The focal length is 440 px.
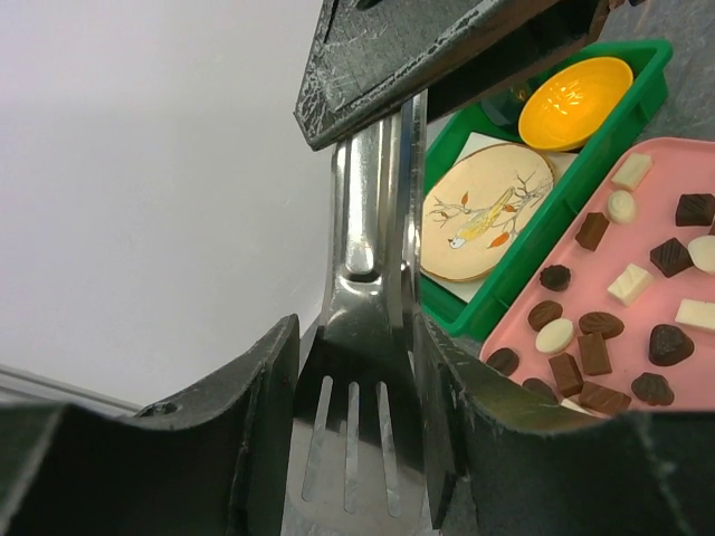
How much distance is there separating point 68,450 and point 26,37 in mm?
611

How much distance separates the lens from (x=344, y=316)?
134mm

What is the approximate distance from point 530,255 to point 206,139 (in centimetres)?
43.3

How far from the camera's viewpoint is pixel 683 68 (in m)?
0.47

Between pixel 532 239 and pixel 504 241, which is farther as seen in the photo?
pixel 504 241

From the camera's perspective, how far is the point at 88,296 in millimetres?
601

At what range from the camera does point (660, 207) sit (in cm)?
41.6

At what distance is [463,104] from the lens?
14.1 cm

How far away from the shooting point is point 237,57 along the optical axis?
55.6cm

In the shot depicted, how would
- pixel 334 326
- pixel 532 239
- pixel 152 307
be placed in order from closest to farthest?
pixel 334 326 → pixel 532 239 → pixel 152 307

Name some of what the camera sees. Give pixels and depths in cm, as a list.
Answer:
- chocolate (602, 324): 39.4 cm
- spatula (363, 336): 13.4 cm
- tray (670, 156): 43.2 cm

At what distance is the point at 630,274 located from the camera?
39.5cm

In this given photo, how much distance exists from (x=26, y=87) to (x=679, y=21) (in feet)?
2.47

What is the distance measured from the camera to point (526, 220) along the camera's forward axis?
0.50 metres

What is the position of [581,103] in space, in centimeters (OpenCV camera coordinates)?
(25.4, -19.5, 50.8)

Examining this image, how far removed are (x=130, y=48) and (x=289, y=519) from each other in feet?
2.01

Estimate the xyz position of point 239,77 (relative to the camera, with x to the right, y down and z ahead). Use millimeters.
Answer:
(-162, -250, 566)

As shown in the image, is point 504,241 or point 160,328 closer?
point 504,241
